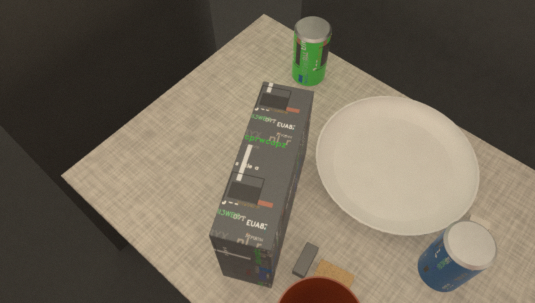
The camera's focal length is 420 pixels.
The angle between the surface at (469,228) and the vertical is 90 degrees.
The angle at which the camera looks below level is 58 degrees.
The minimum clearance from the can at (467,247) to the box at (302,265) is 15 centimetres.
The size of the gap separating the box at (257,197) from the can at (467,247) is 20 centimetres.
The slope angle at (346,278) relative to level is 0 degrees.
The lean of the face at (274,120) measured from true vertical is 90 degrees.
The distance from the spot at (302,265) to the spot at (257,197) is 17 centimetres.
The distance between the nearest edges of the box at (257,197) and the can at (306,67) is 15 centimetres.
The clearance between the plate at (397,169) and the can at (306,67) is 8 centimetres.
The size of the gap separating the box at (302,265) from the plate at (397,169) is 7 centimetres.
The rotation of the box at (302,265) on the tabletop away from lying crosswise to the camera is 61 degrees.
